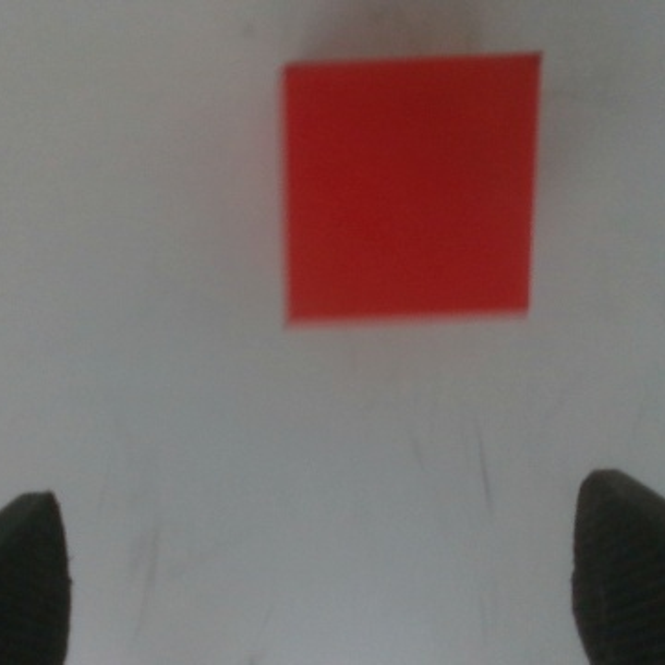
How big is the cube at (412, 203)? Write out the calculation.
Actual size ≈ 5.1 cm
Edge pixels: (409, 57), (416, 317)
Size in the image = √((416 - 409)² + (317 - 57)²) = 260 px
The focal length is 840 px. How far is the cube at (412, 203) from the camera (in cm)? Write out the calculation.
Depth = focal length · actual size / size in the image = 840 · 5.1 / 260 = 16.5 cm
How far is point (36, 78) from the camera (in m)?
0.21
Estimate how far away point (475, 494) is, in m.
0.24
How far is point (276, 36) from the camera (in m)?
0.21
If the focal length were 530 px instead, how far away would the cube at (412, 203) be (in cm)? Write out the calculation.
Depth = focal length · actual size / size in the image = 530 · 5.1 / 260 = 10.4 cm
